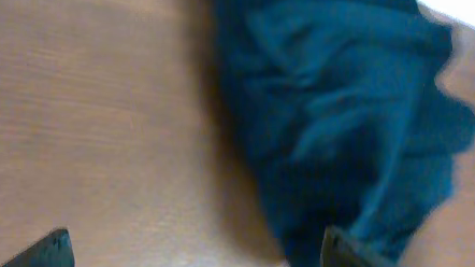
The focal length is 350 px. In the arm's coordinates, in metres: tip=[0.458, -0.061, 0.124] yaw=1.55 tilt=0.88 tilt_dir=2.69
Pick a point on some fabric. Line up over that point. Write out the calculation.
Fabric: pixel (353, 131)
Where the gripper would land: (95, 240)
Offset right in the image ≈ 0.164 m
Offset up in the image ≈ 0.076 m
Image right, in the arm's axes = (cos(yaw), sin(yaw)) = (cos(1.55), sin(1.55)) = (0.021, 1.000)
Image up, in the arm's axes = (-sin(yaw), cos(yaw)) = (-1.000, 0.021)
Move = offset right × image right + offset up × image up = 0.164 × (0.021, 1.000) + 0.076 × (-1.000, 0.021) = (-0.073, 0.166) m
New position = tip + move = (0.458, -0.061) + (-0.073, 0.166) = (0.385, 0.105) m
Length of the move = √((-0.073)² + 0.166²) = 0.181 m
Lined up before moving (within 0.02 m)? 0.181 ≥ 0.02, so no
